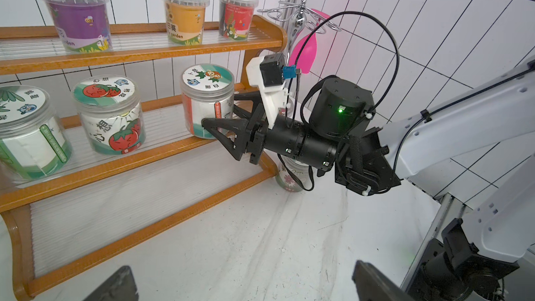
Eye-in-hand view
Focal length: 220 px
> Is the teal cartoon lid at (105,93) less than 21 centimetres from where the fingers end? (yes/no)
No.
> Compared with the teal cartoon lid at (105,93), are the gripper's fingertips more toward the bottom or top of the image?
Bottom.
